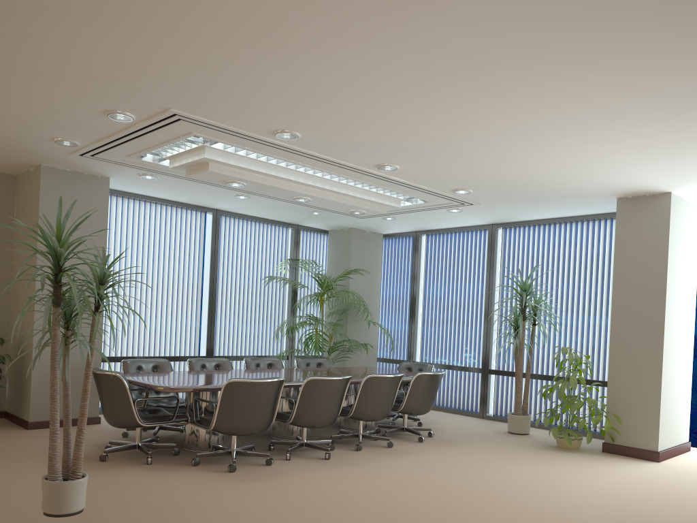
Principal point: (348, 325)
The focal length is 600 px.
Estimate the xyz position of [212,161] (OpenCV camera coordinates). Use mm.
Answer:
(-1356, -1634, 5994)

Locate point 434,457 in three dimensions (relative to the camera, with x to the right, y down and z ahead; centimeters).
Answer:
(92, 142, 642)

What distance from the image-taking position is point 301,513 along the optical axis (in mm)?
4376

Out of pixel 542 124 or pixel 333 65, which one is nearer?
pixel 333 65

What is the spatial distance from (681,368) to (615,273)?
139cm

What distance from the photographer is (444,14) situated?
3146 millimetres

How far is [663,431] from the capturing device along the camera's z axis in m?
6.85

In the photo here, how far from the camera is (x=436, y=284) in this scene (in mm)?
10289

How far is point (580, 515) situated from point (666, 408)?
2.98 m

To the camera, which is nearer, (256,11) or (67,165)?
(256,11)

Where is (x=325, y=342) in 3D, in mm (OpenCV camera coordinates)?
(-397, 284, 10152)

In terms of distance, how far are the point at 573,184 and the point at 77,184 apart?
5.72 m

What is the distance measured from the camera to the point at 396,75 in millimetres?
3941

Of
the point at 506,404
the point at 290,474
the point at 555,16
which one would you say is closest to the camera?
the point at 555,16

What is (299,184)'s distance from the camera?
269 inches

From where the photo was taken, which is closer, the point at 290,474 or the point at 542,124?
the point at 542,124

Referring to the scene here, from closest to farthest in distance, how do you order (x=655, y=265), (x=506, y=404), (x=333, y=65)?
(x=333, y=65), (x=655, y=265), (x=506, y=404)

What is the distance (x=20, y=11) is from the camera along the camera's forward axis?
334cm

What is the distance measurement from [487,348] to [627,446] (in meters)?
2.80

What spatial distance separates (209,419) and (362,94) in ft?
10.6

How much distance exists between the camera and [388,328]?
11.0 meters

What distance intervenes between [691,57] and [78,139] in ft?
16.9

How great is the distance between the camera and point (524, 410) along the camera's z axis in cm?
819
